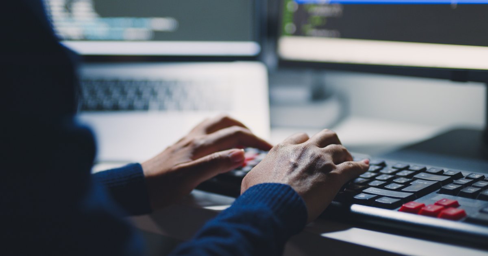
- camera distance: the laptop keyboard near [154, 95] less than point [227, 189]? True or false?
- false
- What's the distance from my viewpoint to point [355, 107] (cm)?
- 123.2 centimetres
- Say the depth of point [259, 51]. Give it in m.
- 1.077 metres
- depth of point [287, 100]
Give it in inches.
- 46.0 inches
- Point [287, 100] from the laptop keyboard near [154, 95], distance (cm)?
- 26.0 centimetres
